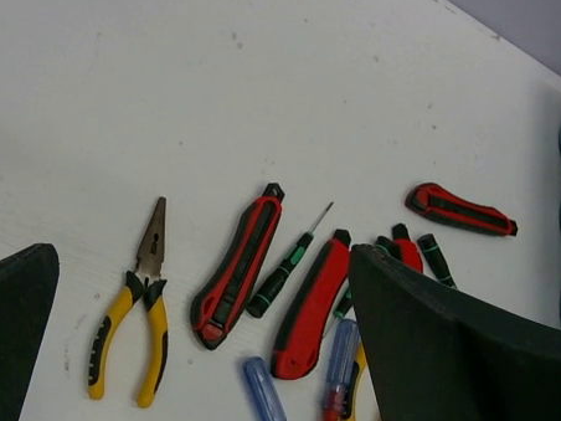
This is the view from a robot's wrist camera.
- So is the pliers located at (144, 281) left of the fingers, or right of them?
1: right
2: left
- 2
- how far left-right is the black-green screwdriver located at (273, 283) relative to the hand
1: right: 0.052m
2: left: 0.052m
- 1
- Tool tip moves 0.04m along its heading. Still short of the pliers located at (144, 281) afterwards?
1: Yes
2: No
- 1
- How much reach is still needed along the approach axis to get level with the black-green screwdriver located at (273, 283)?
1: 0.248m
2: 0.129m
- 2
